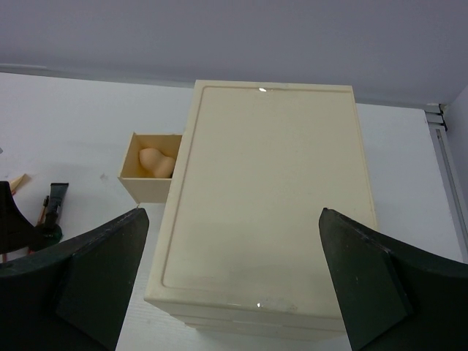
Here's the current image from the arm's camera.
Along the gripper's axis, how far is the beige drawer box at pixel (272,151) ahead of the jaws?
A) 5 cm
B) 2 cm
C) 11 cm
C) 11 cm
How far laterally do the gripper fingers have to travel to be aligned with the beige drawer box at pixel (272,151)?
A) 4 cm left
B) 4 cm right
B) 4 cm right
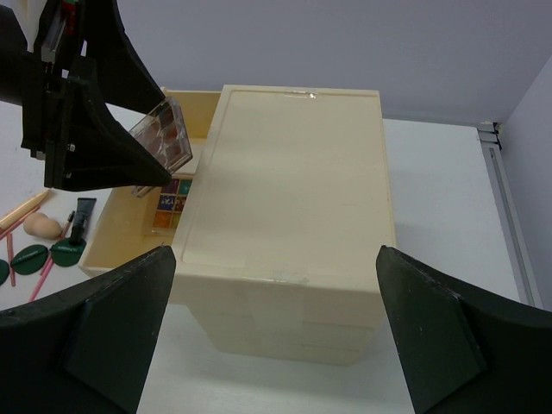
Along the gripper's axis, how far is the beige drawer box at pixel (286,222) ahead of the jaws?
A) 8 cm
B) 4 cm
A) 8 cm
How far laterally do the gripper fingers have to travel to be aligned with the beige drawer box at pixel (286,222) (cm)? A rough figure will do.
1 cm right.
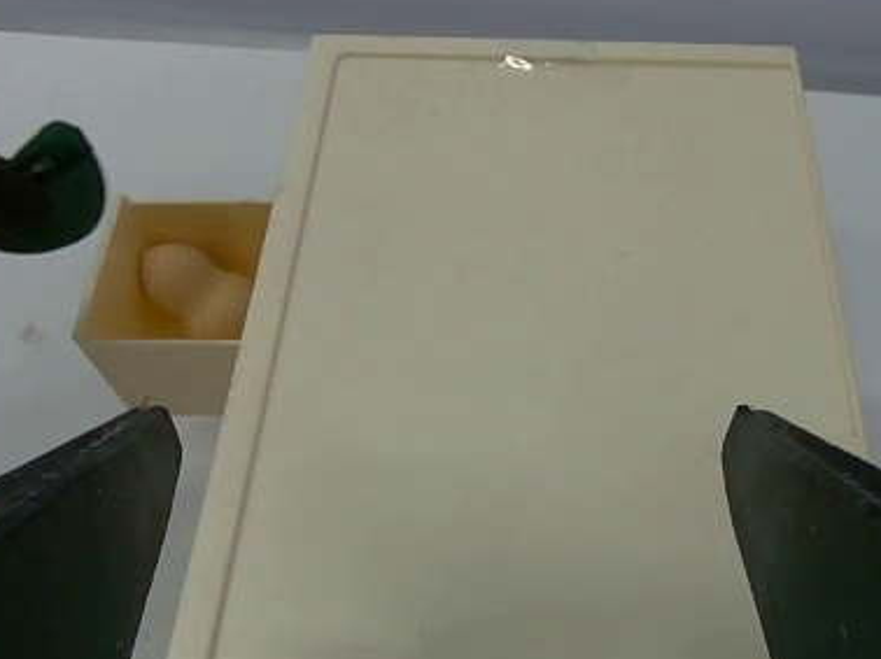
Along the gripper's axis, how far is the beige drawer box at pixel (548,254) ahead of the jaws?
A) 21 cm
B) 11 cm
B) 11 cm
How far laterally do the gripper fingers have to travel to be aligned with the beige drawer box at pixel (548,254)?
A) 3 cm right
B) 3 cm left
A) 3 cm right
